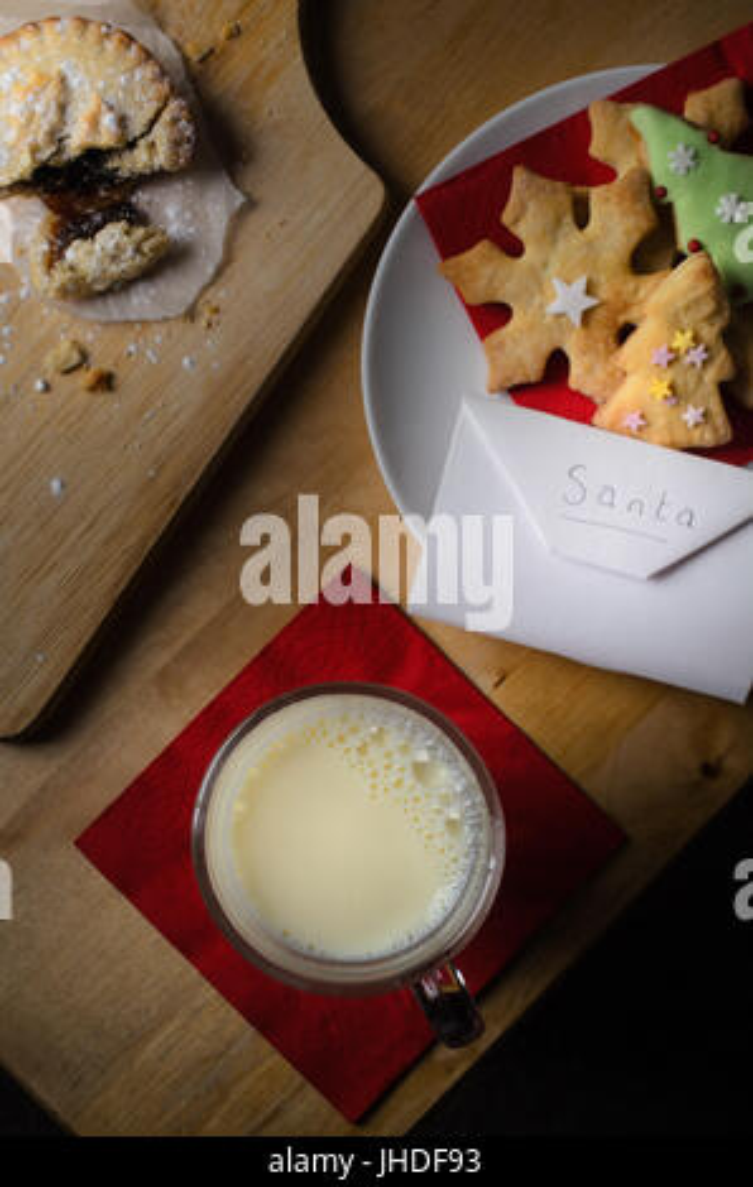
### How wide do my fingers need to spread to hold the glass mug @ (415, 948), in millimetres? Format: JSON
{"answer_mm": 91}

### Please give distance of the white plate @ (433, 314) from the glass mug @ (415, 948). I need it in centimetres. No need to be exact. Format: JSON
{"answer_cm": 19}

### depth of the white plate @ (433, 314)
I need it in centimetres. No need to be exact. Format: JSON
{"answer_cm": 54}

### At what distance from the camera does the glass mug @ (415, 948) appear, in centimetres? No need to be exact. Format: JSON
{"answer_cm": 51}

